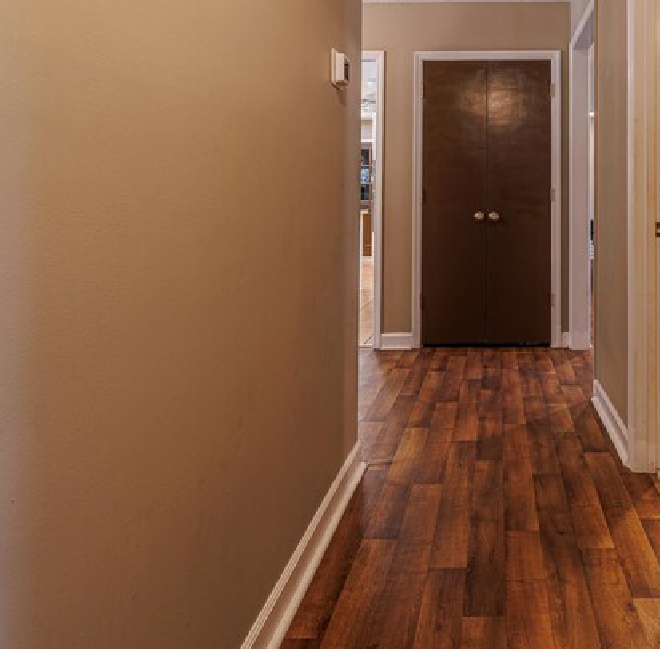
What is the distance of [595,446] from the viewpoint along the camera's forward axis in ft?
11.3

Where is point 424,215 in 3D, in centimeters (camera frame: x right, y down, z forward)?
(68, -79, 578)

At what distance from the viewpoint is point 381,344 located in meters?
5.86

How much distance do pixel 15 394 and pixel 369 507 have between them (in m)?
2.07

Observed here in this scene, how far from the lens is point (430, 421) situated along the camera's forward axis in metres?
3.88

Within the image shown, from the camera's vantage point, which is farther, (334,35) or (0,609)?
(334,35)

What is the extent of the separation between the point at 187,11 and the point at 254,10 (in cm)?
42

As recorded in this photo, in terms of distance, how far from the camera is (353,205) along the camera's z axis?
2961mm

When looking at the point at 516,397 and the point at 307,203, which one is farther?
the point at 516,397

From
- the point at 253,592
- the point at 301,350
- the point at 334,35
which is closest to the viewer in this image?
the point at 253,592

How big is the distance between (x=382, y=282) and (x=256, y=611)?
4212 millimetres

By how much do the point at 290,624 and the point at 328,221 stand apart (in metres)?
1.15

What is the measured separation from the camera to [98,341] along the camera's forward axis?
1.00 metres

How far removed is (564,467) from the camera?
3.17 m

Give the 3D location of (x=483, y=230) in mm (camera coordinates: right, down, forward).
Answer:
(1111, -678, 5773)

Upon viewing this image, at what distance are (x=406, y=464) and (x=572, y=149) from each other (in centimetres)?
327

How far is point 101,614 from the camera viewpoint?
1.05m

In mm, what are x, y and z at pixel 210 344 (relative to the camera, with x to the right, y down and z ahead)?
(-209, 34, 1419)

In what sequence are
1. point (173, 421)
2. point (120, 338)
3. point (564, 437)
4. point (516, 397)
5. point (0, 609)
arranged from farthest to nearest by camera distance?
point (516, 397), point (564, 437), point (173, 421), point (120, 338), point (0, 609)

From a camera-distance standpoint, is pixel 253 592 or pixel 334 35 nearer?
pixel 253 592

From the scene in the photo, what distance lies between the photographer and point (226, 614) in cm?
155

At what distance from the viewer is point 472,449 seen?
341 centimetres

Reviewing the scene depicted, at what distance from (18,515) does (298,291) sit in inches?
51.1
